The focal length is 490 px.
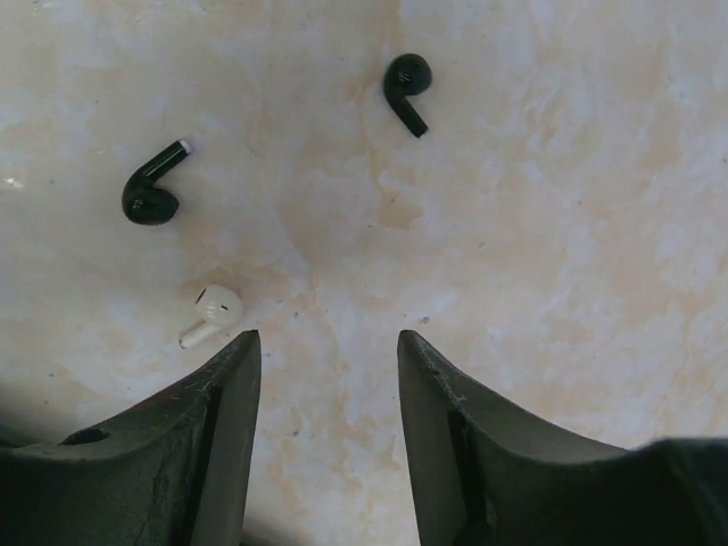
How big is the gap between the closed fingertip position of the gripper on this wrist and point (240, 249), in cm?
6.4

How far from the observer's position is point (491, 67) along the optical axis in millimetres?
196

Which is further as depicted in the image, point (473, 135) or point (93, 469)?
point (473, 135)

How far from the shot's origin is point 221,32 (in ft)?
0.518

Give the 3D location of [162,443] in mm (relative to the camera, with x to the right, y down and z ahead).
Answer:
(-29, 24, 69)

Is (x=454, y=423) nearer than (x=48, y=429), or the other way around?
(x=454, y=423)

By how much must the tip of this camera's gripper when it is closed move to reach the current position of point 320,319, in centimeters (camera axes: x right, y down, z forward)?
(-0.9, -0.1, 6.8)

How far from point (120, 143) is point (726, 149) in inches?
11.34

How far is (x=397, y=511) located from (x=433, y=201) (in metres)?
0.189

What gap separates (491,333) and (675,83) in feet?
0.472

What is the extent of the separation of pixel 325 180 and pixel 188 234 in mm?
56

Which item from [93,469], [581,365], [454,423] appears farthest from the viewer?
[581,365]

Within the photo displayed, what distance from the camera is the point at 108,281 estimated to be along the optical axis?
0.581 ft

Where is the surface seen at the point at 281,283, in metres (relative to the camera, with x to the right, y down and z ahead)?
(-0.034, 0.004, 0.202)

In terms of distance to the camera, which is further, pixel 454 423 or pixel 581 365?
pixel 581 365

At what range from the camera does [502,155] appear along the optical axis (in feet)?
0.704

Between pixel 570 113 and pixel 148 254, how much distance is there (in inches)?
7.29

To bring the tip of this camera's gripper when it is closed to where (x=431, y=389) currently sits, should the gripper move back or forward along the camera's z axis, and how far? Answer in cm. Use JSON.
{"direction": "back", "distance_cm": 4.9}

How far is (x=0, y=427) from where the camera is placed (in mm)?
185

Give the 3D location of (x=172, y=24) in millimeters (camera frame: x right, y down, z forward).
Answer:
(-61, -78, 152)

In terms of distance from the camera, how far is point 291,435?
23.8 cm

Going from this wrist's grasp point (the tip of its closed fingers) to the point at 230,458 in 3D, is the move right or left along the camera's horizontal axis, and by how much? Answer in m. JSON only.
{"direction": "left", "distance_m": 0.018}

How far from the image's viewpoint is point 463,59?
0.191m

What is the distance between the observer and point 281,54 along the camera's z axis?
0.167 m

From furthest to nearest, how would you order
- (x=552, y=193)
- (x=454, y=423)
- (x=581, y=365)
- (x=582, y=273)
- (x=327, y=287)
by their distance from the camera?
(x=581, y=365)
(x=582, y=273)
(x=552, y=193)
(x=327, y=287)
(x=454, y=423)

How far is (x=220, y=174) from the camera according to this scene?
0.577ft

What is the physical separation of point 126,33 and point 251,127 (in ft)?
0.156
